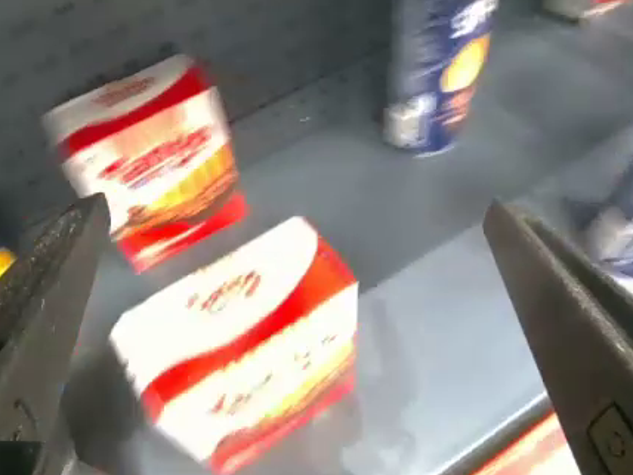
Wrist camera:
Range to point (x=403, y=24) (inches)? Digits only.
14.2

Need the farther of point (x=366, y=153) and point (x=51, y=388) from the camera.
point (x=366, y=153)

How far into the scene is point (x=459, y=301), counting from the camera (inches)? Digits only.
14.3

